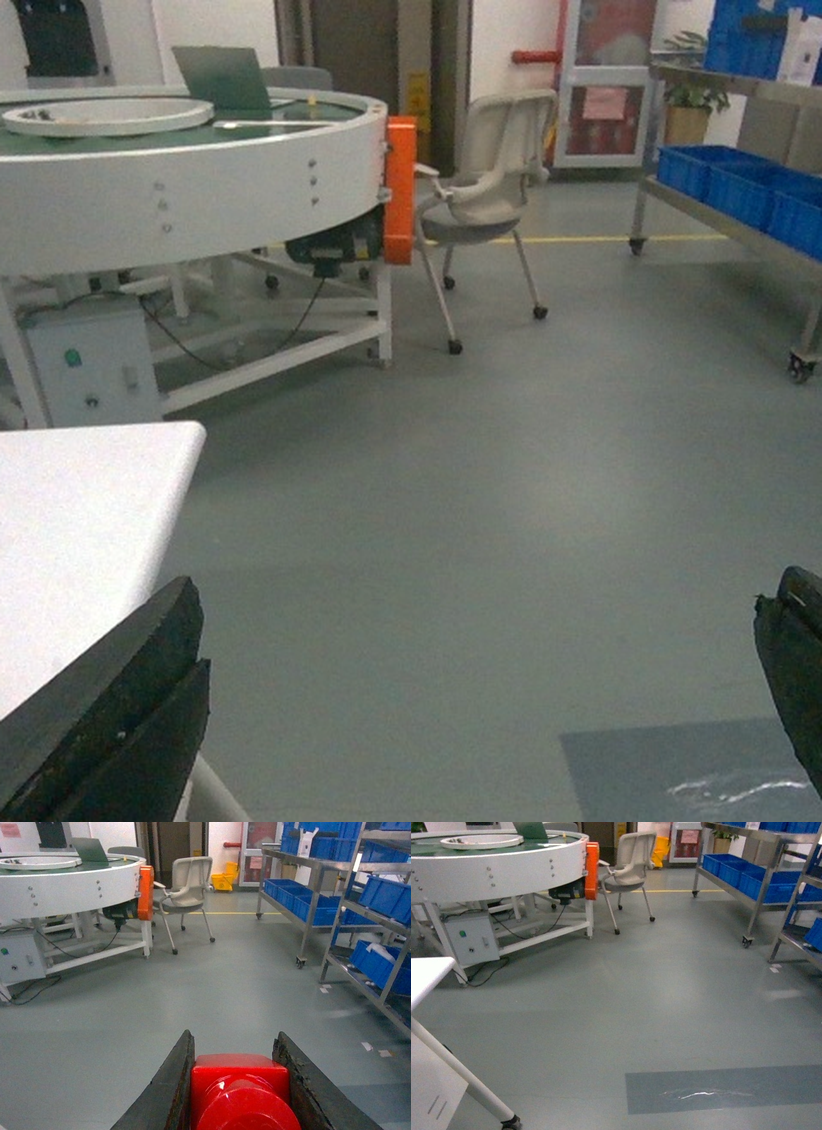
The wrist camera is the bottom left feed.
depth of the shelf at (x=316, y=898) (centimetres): 203
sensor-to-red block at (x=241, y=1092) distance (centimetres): 7
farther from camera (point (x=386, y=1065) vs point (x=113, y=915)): point (x=113, y=915)
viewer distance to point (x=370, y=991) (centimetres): 156
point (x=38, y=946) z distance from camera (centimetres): 175
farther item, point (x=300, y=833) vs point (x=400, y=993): point (x=300, y=833)
